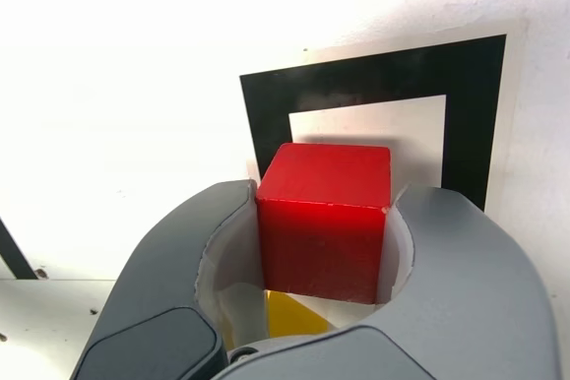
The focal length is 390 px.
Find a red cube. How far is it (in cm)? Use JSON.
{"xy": [324, 194], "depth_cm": 11.8}
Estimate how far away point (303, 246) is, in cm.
12.4
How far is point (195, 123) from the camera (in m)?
0.174
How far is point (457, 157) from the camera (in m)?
0.157
